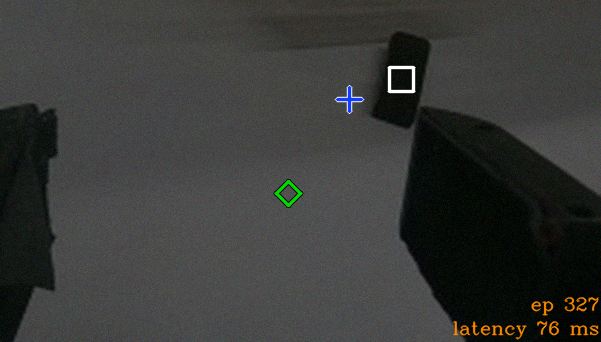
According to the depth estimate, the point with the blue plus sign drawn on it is 25.9 cm from the camera.
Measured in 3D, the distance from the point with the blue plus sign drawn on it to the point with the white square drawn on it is 2.4 cm.
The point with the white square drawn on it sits 26.7 cm from the camera.
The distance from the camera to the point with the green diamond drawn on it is 20.5 cm.
